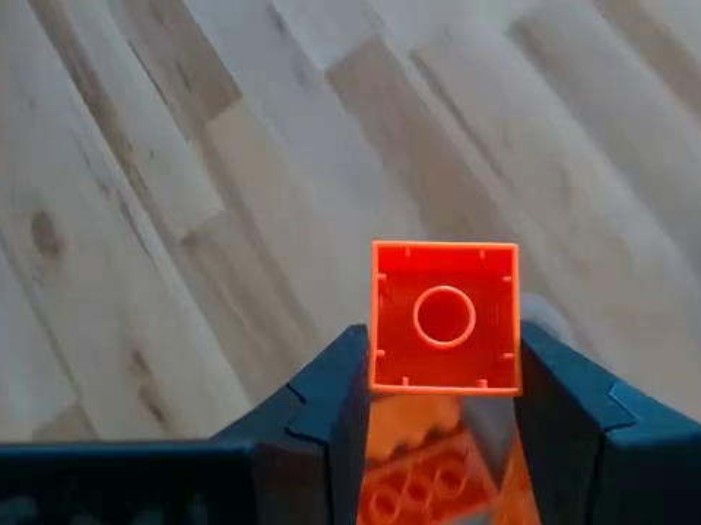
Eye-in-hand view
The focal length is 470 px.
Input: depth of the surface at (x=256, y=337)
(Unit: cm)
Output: 26.8 cm
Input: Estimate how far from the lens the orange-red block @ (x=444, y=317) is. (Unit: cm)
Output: 10.0 cm
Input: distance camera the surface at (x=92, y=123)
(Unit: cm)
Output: 31.1 cm
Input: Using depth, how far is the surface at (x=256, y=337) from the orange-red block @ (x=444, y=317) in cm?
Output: 18.4 cm
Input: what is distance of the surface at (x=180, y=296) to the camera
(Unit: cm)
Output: 28.4 cm
